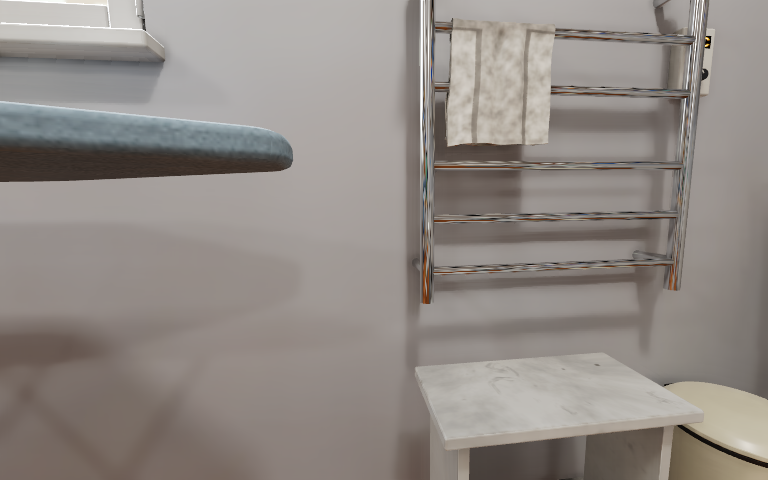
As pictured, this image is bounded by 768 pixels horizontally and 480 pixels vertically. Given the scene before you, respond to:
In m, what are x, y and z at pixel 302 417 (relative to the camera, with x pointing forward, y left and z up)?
(0.710, 0.183, -0.398)

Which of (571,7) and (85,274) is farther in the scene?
(571,7)

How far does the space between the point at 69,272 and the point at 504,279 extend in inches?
35.35

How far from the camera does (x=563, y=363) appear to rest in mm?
612

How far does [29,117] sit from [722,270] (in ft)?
4.069

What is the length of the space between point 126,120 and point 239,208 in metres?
0.440

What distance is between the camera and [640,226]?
0.757 m

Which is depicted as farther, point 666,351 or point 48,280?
point 666,351

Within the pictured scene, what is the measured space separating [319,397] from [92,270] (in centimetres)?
52.6

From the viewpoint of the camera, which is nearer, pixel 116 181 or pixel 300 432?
pixel 116 181

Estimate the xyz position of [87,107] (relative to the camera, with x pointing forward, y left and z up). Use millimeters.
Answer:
(588, 550, 246)

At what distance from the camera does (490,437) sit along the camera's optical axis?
0.431 metres

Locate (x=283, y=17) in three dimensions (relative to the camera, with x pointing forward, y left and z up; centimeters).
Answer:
(61.0, 19.4, 42.8)

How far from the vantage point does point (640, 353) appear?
0.800 metres

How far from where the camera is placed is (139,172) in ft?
1.104

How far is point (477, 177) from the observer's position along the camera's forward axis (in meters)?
0.694

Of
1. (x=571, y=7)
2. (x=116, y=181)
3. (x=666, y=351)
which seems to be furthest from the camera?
(x=666, y=351)

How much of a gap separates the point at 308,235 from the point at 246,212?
13.1 centimetres

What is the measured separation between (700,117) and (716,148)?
0.088 meters

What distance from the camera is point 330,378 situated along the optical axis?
0.708 metres

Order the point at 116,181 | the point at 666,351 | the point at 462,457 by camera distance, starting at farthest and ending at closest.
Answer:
the point at 666,351 → the point at 116,181 → the point at 462,457

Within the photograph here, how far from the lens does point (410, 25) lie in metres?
0.640

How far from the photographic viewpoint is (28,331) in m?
0.621
